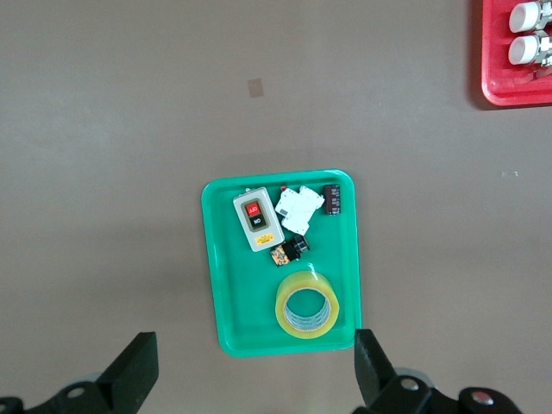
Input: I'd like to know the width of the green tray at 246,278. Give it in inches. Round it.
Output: 11in
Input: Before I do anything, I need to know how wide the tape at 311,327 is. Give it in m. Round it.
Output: 0.11m
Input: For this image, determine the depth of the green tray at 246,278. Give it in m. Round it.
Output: 0.62m
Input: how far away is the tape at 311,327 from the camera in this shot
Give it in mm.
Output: 596mm
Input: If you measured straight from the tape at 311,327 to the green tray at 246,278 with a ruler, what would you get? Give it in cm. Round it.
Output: 15cm
